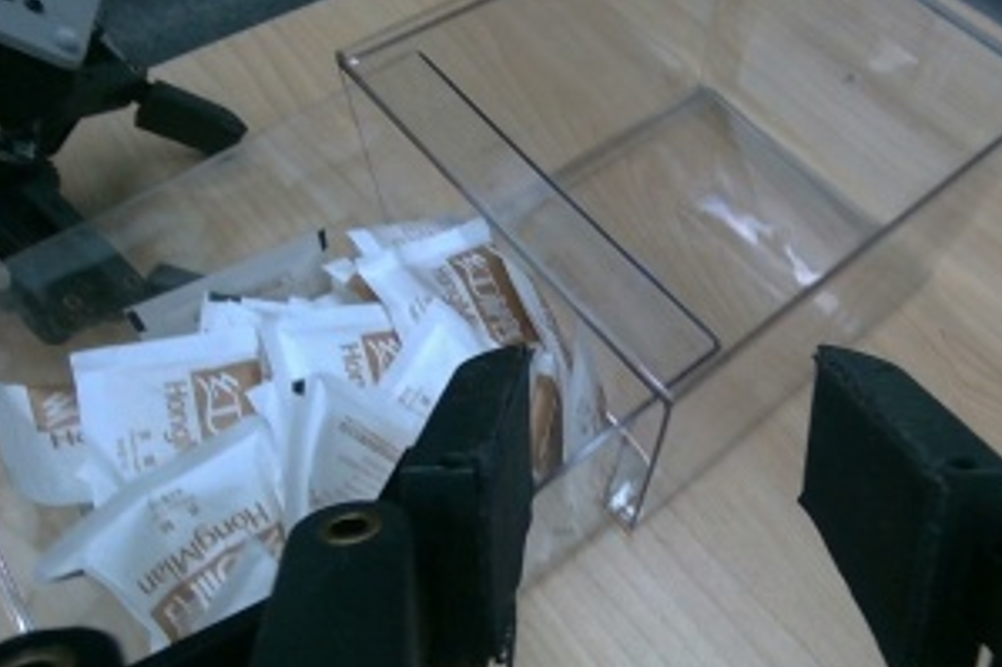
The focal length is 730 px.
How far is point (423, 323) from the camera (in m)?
0.23
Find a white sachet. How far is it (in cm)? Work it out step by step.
Location: (159, 544)
Opposite edges: (138, 483), (220, 585)
Apparent size = sqrt((220 - 138)^2 + (585 - 483)^2) = 131 px
True size: about 3.4 cm
Depth = focal length * true size / apparent size = 730 * 3.4 / 131 = 18.9 cm
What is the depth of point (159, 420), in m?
0.21
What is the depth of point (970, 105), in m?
0.28
